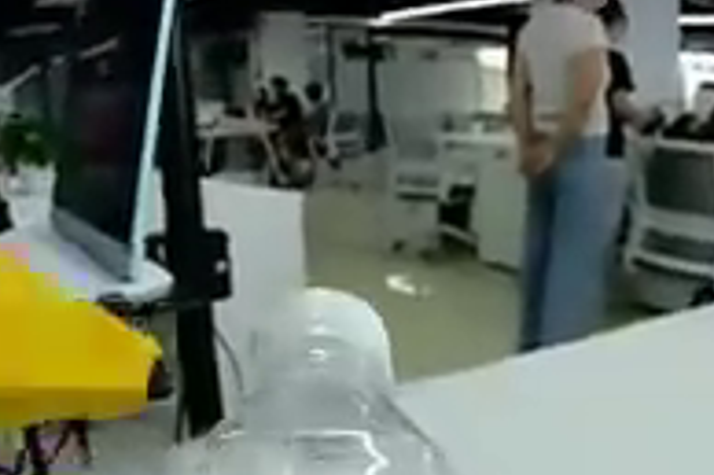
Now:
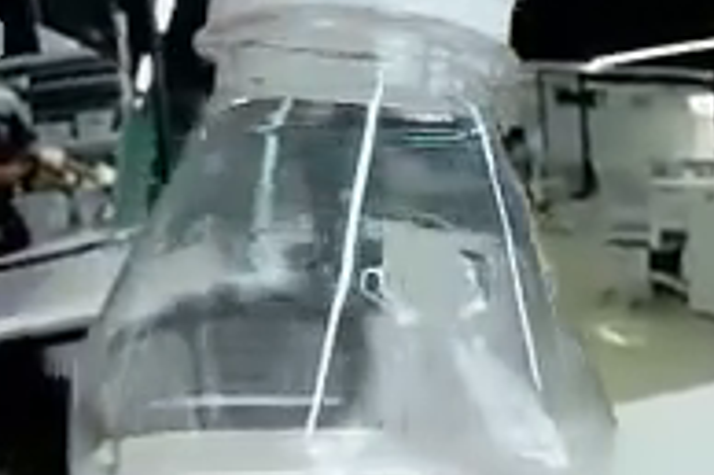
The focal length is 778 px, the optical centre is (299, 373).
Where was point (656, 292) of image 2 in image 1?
[445, 244]
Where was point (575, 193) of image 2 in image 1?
[365, 146]
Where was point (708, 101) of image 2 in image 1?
[498, 54]
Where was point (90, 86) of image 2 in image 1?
out of view
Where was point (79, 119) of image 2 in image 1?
out of view
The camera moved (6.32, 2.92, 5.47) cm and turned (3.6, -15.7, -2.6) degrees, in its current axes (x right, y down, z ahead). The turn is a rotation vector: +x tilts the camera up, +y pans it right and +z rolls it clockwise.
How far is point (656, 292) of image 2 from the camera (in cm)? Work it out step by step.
Match in image 1: (445, 244)
Lens distortion: too large to triangulate
Depth: about 429.8 cm
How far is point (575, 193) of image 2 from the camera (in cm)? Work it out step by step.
Match in image 1: (365, 146)
Lens distortion: too large to triangulate
Depth: about 518.5 cm
